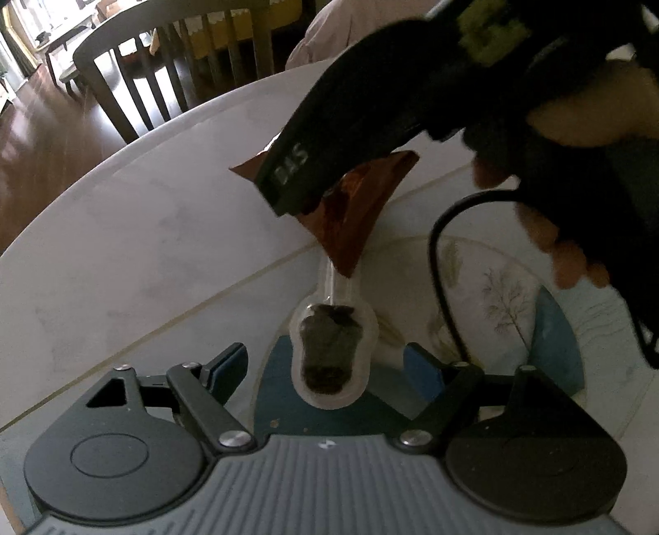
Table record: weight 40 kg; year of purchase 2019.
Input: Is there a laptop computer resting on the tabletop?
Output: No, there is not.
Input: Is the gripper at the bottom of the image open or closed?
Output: The gripper is open.
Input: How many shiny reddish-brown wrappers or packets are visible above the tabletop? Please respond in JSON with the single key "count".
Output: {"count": 1}
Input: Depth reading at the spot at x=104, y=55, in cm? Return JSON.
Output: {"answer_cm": 168.9}
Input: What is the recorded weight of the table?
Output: 40 kg
